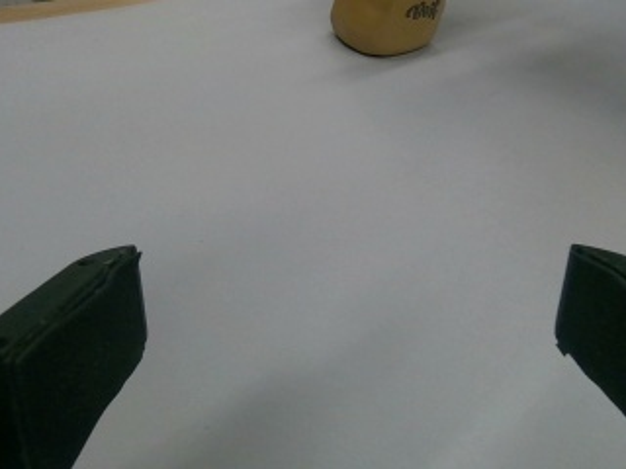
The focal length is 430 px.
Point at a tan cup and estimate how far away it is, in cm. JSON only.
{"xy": [382, 26], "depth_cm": 29.8}
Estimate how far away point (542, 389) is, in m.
0.146
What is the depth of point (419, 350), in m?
0.153
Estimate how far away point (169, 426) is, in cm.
12.9
